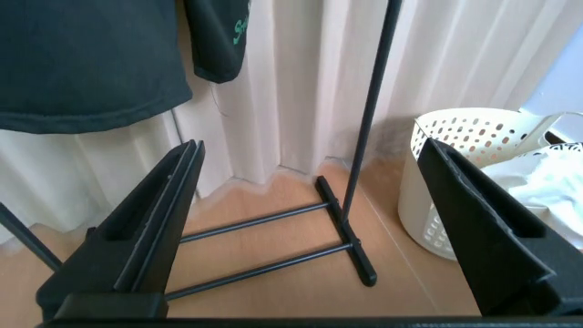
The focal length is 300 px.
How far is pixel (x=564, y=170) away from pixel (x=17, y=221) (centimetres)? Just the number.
122.9
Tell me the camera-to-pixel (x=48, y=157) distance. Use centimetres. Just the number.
79.9
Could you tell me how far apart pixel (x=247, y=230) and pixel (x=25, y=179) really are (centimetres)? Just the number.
63.6
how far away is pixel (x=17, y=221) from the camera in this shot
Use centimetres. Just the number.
63.7
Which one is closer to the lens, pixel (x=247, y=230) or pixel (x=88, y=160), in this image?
pixel (x=88, y=160)
